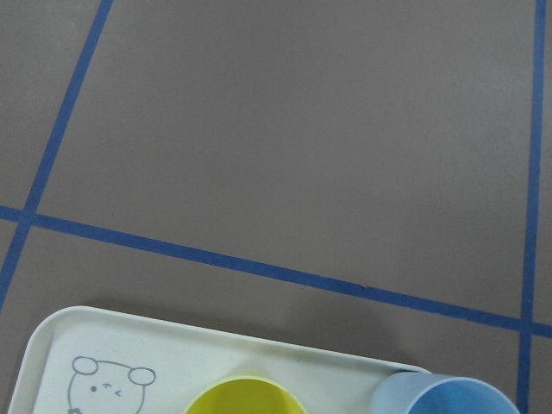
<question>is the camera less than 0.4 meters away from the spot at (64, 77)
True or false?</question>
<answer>true</answer>
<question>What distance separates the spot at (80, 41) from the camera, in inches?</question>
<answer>13.6</answer>
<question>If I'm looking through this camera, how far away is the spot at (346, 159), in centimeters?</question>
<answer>33.8</answer>
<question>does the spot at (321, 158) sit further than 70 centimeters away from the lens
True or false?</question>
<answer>false</answer>
